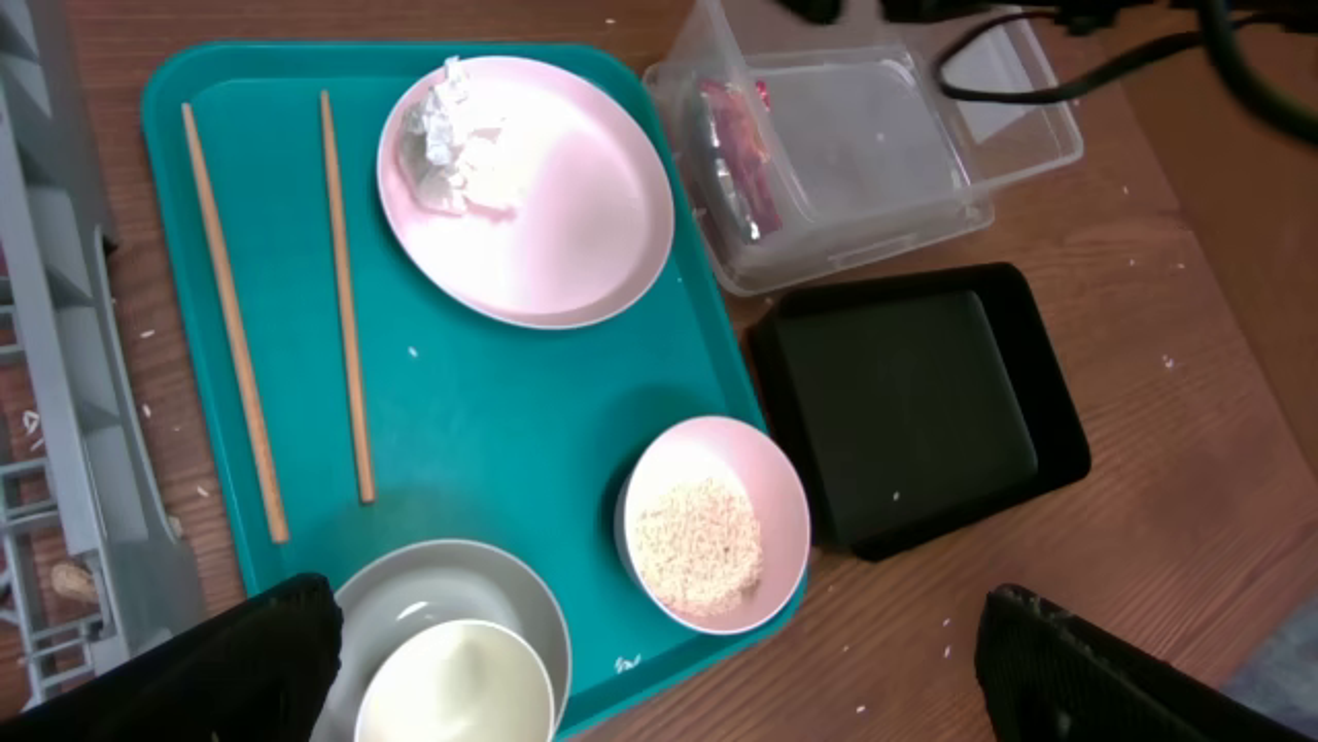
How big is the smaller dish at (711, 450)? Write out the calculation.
Physical span ≈ 12.1 cm
Edge pixels: (645, 453), (789, 597)
Span in pixels = sqrt((789 - 645)^2 + (597 - 453)^2) = 204 px
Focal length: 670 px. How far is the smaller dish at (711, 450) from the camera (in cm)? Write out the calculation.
Depth = focal length * physical span / span in pixels = 670 * 12.1 / 204 = 39.7 cm
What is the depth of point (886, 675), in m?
0.45
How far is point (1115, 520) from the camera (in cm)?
58.4
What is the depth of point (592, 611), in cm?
38.1
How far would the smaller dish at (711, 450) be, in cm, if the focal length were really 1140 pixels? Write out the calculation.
Depth = focal length * physical span / span in pixels = 1140 * 12.1 / 204 = 67.6 cm
